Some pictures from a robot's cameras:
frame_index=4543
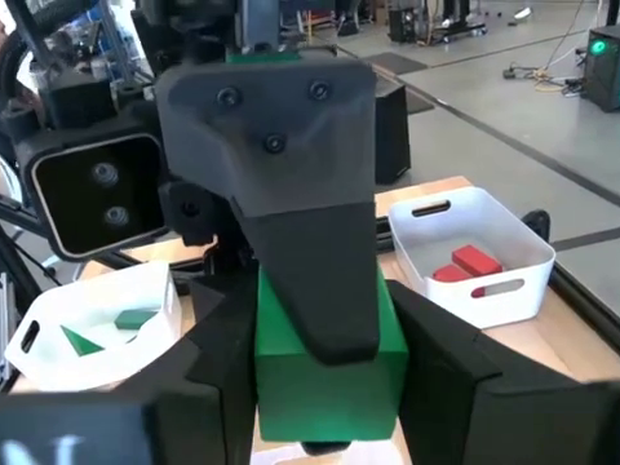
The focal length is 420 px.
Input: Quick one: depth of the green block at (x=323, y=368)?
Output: around 8cm
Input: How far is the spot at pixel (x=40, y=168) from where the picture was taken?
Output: around 13cm
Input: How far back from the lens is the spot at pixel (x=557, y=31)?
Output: around 433cm
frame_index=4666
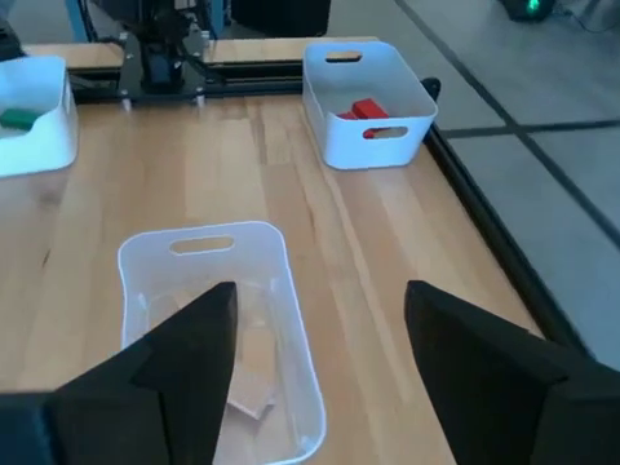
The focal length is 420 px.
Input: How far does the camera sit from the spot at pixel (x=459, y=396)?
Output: around 8cm
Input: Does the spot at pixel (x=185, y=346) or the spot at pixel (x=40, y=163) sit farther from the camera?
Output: the spot at pixel (x=40, y=163)
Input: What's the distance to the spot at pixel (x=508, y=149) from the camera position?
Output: around 196cm
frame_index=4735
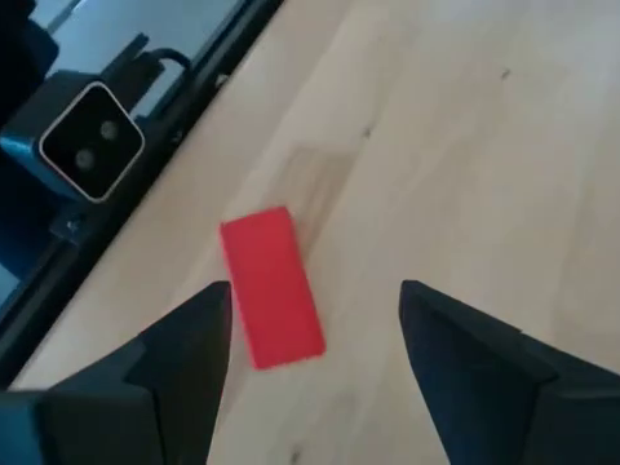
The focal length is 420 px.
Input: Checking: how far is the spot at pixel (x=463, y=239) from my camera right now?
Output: around 18cm
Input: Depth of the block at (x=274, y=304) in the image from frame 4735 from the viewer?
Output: around 16cm
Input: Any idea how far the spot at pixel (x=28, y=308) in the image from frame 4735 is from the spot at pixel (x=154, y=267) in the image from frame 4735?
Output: around 6cm
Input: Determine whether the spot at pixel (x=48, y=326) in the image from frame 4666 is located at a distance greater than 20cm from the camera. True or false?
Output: true
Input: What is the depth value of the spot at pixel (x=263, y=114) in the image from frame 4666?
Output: around 63cm
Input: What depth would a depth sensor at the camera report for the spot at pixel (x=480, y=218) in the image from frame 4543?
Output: around 61cm
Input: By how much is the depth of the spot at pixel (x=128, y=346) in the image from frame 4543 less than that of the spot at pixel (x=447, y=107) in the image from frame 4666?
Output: 165cm
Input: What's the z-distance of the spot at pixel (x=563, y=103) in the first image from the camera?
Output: around 314cm
